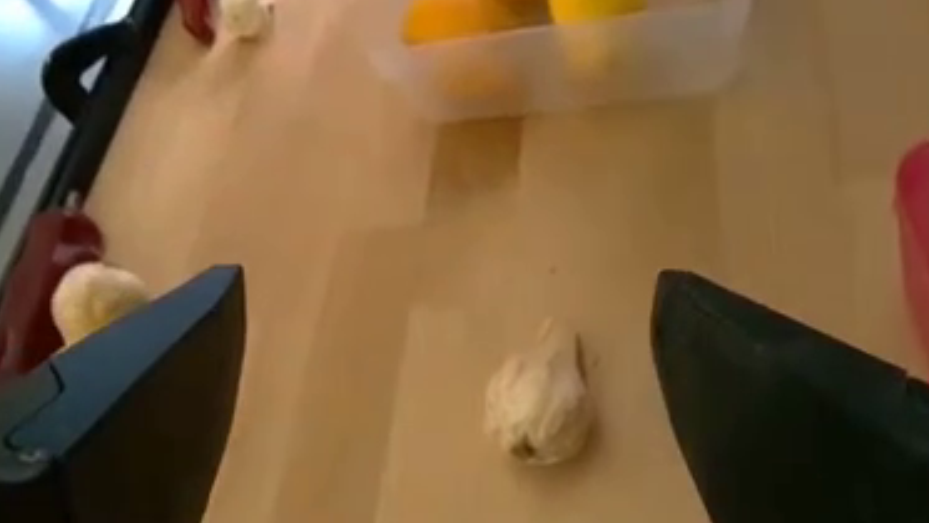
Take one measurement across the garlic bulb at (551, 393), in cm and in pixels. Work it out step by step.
True size ≈ 4.0 cm
Edge pixels: (484, 393), (591, 393)
Apparent size = 591 − 484 = 107 px
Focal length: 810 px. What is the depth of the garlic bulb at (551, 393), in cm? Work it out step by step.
Distance from the camera = focal length × true size / apparent size = 810 × 4.0 / 107 = 30.3 cm
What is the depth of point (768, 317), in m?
0.091
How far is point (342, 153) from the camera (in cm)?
46.0
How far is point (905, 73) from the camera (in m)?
0.355
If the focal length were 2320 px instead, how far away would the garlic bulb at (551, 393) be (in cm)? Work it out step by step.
Distance from the camera = focal length × true size / apparent size = 2320 × 4.0 / 107 = 86.7 cm
